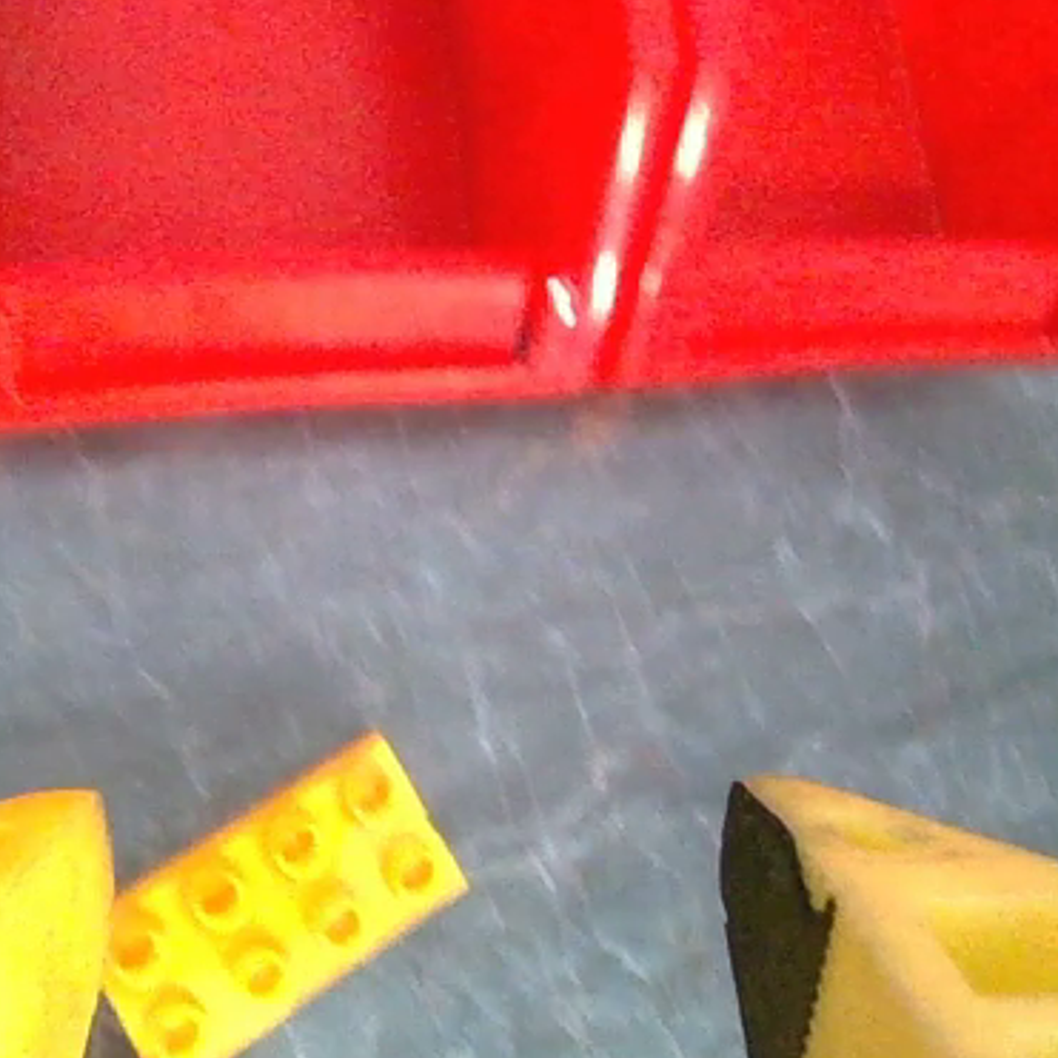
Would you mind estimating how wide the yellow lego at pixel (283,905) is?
3.3 cm
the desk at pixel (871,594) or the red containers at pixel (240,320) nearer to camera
the red containers
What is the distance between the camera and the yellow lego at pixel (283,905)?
19.9 cm
